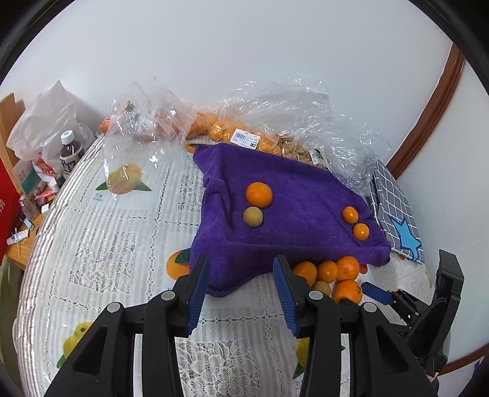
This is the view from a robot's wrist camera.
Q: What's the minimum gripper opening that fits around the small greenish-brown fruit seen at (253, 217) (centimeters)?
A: 2.8 cm
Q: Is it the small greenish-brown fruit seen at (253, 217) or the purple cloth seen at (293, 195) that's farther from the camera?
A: the purple cloth
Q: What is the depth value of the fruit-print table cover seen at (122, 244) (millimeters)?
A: 184 mm
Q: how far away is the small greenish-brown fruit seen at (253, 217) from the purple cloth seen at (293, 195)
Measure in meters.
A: 0.129 m
